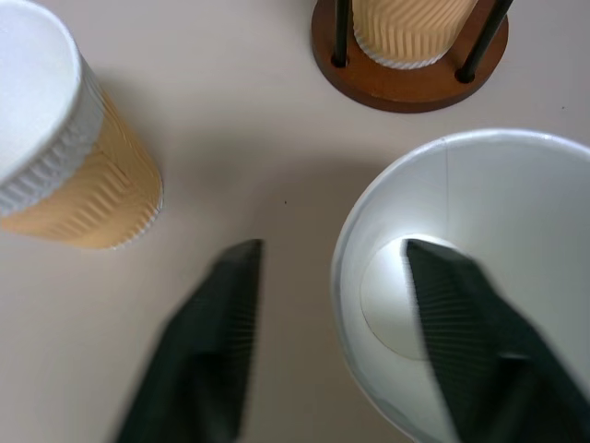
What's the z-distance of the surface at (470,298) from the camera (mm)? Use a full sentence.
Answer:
The depth of the surface at (470,298) is 69 millimetres.
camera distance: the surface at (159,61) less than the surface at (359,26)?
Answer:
no
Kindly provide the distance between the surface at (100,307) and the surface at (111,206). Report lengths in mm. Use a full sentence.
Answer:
The straight-line distance between the surface at (100,307) and the surface at (111,206) is 62 millimetres.
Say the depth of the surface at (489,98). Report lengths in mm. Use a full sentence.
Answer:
Measured from the camera, the surface at (489,98) is 194 millimetres away.
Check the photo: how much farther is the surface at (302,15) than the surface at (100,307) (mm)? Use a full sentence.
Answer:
From the camera, the surface at (302,15) is more distant than the surface at (100,307) by 42 millimetres.
